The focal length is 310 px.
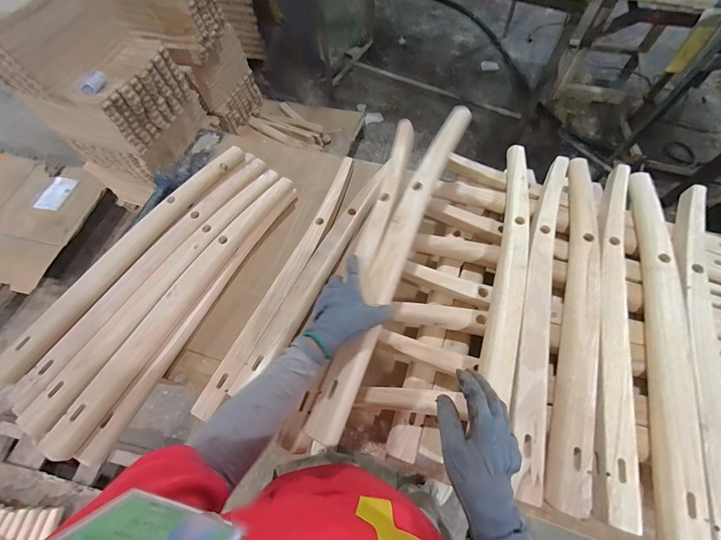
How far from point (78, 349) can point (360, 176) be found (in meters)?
0.65

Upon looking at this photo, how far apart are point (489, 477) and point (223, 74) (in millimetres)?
1974

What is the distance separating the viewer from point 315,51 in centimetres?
204.8

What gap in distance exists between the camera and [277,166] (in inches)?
29.77

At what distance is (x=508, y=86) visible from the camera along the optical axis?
2071mm

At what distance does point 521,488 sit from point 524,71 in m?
2.66

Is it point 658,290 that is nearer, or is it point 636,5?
point 658,290

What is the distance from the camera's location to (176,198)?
0.67 metres

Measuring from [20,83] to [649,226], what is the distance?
1.81 metres

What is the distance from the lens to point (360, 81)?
218.9 cm

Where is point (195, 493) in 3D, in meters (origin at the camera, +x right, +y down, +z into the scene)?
(-0.149, 0.202, 0.276)

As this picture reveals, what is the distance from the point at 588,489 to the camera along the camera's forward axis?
38.2 cm

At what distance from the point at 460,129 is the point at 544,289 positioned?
323mm

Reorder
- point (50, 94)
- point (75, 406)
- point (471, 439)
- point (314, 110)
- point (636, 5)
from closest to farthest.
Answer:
point (471, 439), point (75, 406), point (50, 94), point (636, 5), point (314, 110)

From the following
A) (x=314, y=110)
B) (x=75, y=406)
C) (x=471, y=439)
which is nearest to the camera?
(x=471, y=439)

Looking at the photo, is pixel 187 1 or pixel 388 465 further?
pixel 187 1

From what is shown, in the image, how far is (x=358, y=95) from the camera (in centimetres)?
219.0

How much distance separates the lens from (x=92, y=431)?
49.4 centimetres

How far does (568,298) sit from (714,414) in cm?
22.1

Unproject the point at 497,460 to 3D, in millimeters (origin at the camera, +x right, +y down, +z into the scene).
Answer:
(131, 182, 292)

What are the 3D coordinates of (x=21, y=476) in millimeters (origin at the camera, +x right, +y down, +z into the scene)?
(-1250, 761, 1131)

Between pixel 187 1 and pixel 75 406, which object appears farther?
pixel 187 1

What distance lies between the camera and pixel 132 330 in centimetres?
55.0
